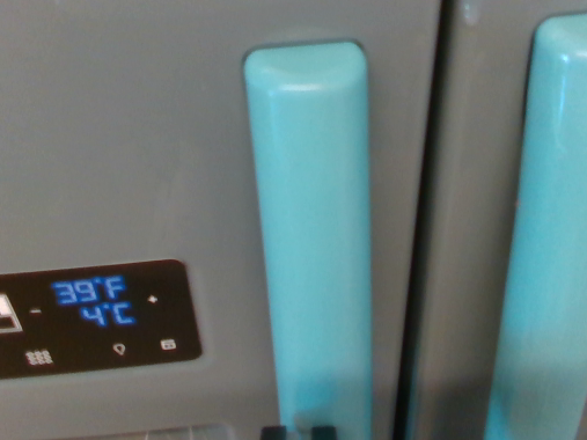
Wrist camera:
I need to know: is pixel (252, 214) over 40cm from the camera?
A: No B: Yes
A: No
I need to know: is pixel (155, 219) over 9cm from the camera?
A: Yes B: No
A: Yes
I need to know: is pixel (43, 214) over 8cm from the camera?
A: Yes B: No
A: Yes
